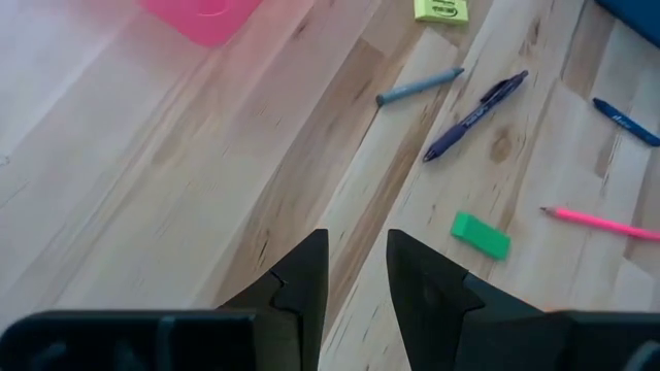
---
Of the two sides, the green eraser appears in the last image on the right.
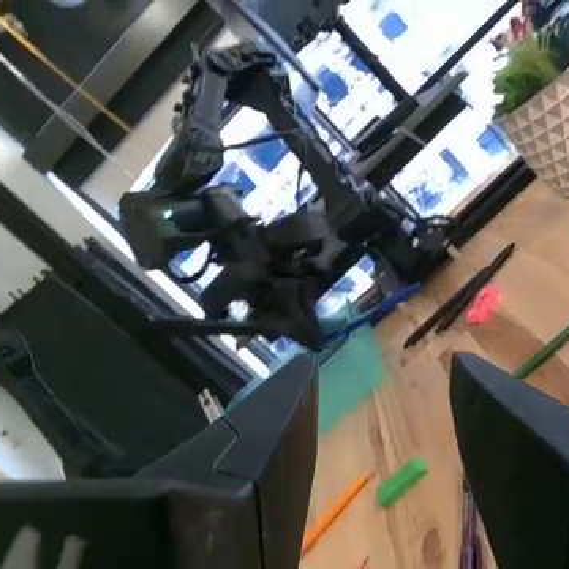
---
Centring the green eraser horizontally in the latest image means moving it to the left.
